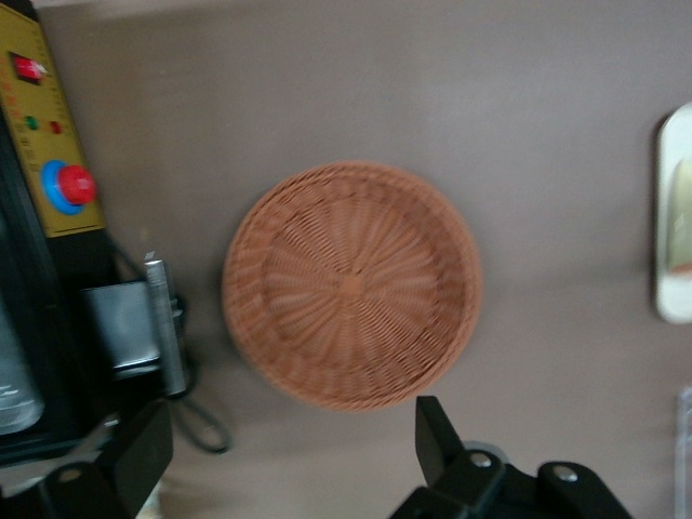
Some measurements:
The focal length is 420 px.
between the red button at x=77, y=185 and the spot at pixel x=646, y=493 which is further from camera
the spot at pixel x=646, y=493
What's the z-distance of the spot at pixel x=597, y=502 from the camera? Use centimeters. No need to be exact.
9 cm
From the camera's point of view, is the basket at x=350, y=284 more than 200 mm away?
yep
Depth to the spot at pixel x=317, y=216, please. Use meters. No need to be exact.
0.50 m
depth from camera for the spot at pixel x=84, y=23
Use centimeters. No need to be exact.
47 cm
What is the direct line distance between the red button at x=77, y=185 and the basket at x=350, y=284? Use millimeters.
324 mm
